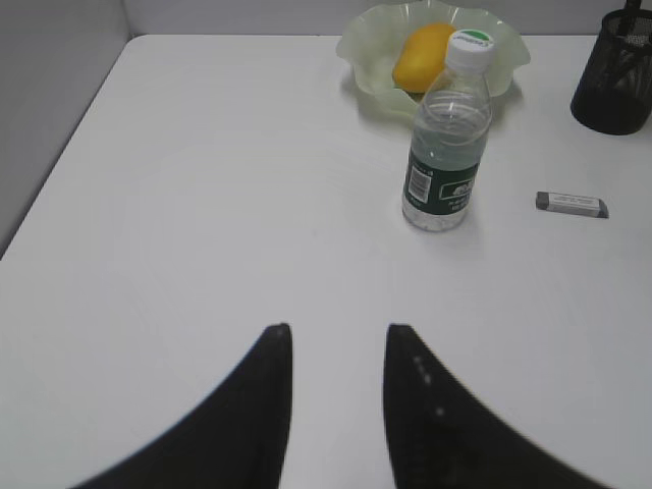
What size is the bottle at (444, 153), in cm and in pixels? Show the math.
Real span ≈ 16.9 cm
Edge pixels: (428, 229), (473, 29)
Apparent span = √((473 - 428)² + (229 - 29)²) = 205 px
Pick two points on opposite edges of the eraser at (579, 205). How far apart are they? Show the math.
Real span ≈ 6.3 cm
Edge pixels: (536, 200), (607, 209)
Apparent span = √((607 - 536)² + (209 - 200)²) = 72 px
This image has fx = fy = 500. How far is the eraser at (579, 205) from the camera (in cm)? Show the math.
Distance from the camera = focal length × real span / apparent span = 500 × 6.3 / 72 = 43.8 cm
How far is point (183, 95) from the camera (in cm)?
59.8
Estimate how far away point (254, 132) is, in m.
0.550
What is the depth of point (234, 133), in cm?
54.9
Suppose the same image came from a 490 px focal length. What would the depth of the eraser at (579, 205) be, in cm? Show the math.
Distance from the camera = focal length × real span / apparent span = 490 × 6.3 / 72 = 42.9 cm
